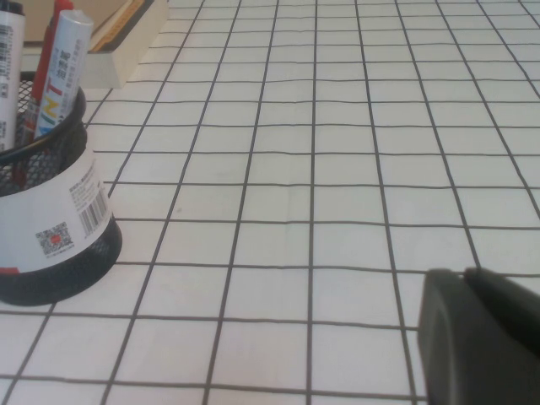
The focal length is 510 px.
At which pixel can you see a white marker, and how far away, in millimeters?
(63, 67), 240 millimeters

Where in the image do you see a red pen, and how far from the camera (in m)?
(45,60), 0.257 m

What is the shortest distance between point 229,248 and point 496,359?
0.245 metres

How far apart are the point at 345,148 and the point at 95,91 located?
248 millimetres

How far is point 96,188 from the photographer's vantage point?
0.282m

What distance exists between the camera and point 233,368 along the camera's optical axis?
0.251 meters

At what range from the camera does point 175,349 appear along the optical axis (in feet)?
0.855

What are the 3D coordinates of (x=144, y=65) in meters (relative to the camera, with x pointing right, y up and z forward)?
(-0.121, 0.146, 0.523)

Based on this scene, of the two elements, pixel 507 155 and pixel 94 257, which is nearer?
pixel 94 257

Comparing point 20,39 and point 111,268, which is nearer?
point 20,39

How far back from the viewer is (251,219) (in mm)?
334

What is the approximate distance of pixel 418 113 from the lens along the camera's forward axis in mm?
424

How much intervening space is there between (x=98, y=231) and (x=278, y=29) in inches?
14.79

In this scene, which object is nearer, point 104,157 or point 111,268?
point 111,268

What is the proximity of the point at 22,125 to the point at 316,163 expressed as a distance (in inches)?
7.76

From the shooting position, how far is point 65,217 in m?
0.258

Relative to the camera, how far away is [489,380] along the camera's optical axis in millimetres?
70

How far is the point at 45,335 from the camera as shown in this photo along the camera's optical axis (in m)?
0.272

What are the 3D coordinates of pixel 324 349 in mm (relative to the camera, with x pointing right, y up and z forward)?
(31, -71, 256)
